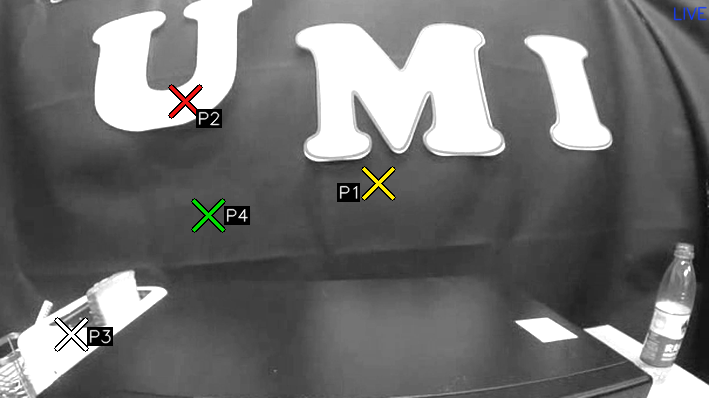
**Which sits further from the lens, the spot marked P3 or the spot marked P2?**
The spot marked P2, it's more distant.

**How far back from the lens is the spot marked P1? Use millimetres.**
It's about 666 mm away.

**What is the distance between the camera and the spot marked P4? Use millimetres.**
Depth: 636 mm.

